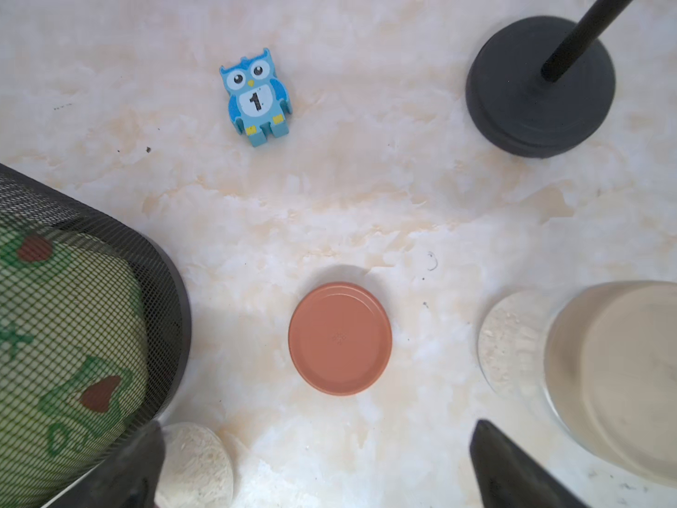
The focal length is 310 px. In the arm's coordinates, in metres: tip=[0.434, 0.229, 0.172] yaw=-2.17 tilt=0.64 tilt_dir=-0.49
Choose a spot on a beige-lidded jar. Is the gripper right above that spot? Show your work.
Beige-lidded jar: pixel (662, 381)
Spot straight below the gripper: (334, 373)
Error right in the picture ≈ 0.143 m
Error up in the picture ≈ 0.012 m (as if seen from straight overhead; perspective puts the point's pixel below the landing spot)
Picture right, in the arm's axes = (cos(yaw), sin(yaw)) = (cos(-2.17), sin(-2.17)) = (-0.564, -0.826)
Picture up, in the arm's axes = (-sin(yaw), cos(yaw)) = (0.826, -0.564)
Move = error right · picture right + error up · picture up = 0.143 · (-0.564, -0.826) + 0.012 · (0.826, -0.564) = (-0.071, -0.125) m
Target = tip + move = (0.434, 0.229) + (-0.071, -0.125) = (0.363, 0.104) m
Distance to move = √((-0.071)² + (-0.125)²) = 0.144 m
Lined up (within 0.02 m)? 0.144 ≥ 0.02, so no
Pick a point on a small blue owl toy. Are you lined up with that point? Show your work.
Small blue owl toy: pixel (260, 99)
Spot straight below the gripper: (334, 373)
Error right in the picture ≈ -0.061 m
Error up in the picture ≈ 0.210 m
Picture right, in the arm's axes = (cos(yaw), sin(yaw)) = (cos(-2.17), sin(-2.17)) = (-0.564, -0.826)
Picture up, in the arm's axes = (-sin(yaw), cos(yaw)) = (0.826, -0.564)
Move = error right · picture right + error up · picture up = -0.061 · (-0.564, -0.826) + 0.210 · (0.826, -0.564) = (0.208, -0.068) m
Target = tip + move = (0.434, 0.229) + (0.208, -0.068) = (0.642, 0.161) m
Distance to move = √(0.208² + (-0.068)²) = 0.219 m
Lined up (within 0.02 m)? 0.219 ≥ 0.02, so no
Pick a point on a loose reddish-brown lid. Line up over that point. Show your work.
Loose reddish-brown lid: pixel (340, 337)
Spot straight below the gripper: (334, 373)
Error right in the picture ≈ 0.005 m
Error up in the picture ≈ 0.025 m
Picture right, in the arm's axes = (cos(yaw), sin(yaw)) = (cos(-2.17), sin(-2.17)) = (-0.564, -0.826)
Picture up, in the arm's axes = (-sin(yaw), cos(yaw)) = (0.826, -0.564)
Move = error right · picture right + error up · picture up = 0.005 · (-0.564, -0.826) + 0.025 · (0.826, -0.564) = (0.018, -0.018) m
Target = tip + move = (0.434, 0.229) + (0.018, -0.018) = (0.452, 0.211) m
Distance to move = √(0.018² + (-0.018)²) = 0.025 m
Lined up before moving (within 0.02 m)? 0.025 ≥ 0.02, so no
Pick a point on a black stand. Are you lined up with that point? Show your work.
Black stand: pixel (539, 87)
Spot straight below the gripper: (334, 373)
Error right in the picture ≈ 0.170 m
Error up in the picture ≈ 0.212 m
Picture right, in the arm's axes = (cos(yaw), sin(yaw)) = (cos(-2.17), sin(-2.17)) = (-0.564, -0.826)
Picture up, in the arm's axes = (-sin(yaw), cos(yaw)) = (0.826, -0.564)
Move = error right · picture right + error up · picture up = 0.170 · (-0.564, -0.826) + 0.212 · (0.826, -0.564) = (0.079, -0.260) m
Target = tip + move = (0.434, 0.229) + (0.079, -0.260) = (0.513, -0.031) m
Distance to move = √(0.079² + (-0.260)²) = 0.272 m
Lined up (within 0.02 m)? 0.272 ≥ 0.02, so no
